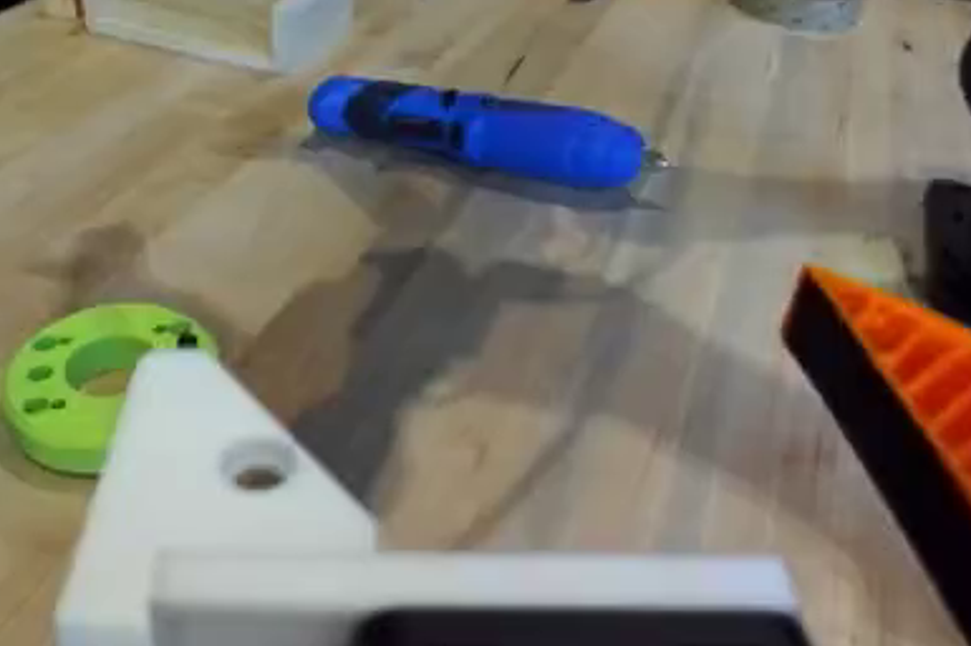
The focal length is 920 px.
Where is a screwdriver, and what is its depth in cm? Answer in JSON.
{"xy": [548, 142], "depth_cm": 52.5}
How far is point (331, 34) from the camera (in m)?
0.721
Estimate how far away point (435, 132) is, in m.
0.552
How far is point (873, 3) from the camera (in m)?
0.818
